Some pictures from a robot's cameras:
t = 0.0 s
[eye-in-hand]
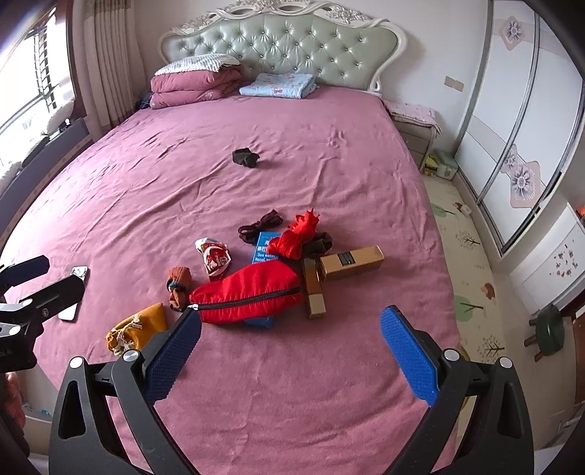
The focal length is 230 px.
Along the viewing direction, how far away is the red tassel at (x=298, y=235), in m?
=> about 0.393 m
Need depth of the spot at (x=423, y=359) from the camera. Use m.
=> about 0.067 m
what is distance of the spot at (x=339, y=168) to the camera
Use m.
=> about 0.654 m
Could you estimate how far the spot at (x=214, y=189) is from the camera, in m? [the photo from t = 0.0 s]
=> about 0.584 m
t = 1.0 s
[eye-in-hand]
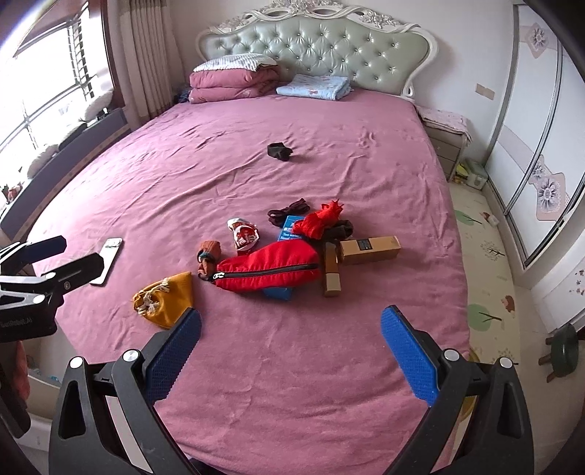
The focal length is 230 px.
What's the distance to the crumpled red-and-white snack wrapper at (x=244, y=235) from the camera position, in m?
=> about 0.468 m
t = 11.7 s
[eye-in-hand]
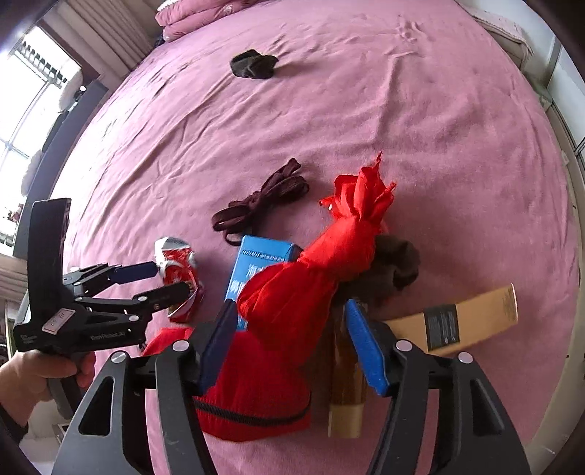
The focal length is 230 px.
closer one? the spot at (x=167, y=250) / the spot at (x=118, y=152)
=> the spot at (x=167, y=250)
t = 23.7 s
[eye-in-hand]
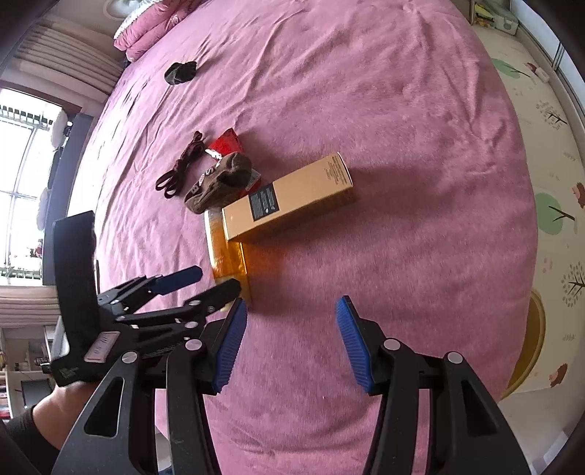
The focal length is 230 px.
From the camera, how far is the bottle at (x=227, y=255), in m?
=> about 0.224 m
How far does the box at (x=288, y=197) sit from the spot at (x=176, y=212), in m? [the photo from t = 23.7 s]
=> about 0.211 m
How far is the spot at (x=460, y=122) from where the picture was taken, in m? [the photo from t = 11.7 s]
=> about 0.190 m
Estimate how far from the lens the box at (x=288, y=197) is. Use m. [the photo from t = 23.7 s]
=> about 0.184 m
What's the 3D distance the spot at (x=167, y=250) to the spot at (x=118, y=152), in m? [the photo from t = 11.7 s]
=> about 0.436 m
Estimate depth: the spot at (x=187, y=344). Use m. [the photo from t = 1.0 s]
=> about 0.094 m
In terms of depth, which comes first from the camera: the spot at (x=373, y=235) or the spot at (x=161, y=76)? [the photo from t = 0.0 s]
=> the spot at (x=373, y=235)
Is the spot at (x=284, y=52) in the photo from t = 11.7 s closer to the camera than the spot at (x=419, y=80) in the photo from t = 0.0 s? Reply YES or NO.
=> YES
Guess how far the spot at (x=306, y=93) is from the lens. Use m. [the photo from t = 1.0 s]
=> about 1.248 m
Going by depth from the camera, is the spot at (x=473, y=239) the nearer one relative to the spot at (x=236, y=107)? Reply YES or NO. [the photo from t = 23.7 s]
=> YES
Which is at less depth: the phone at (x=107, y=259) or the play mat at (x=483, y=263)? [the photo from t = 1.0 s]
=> the phone
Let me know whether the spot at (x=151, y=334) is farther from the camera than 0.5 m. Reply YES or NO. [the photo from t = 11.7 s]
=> NO
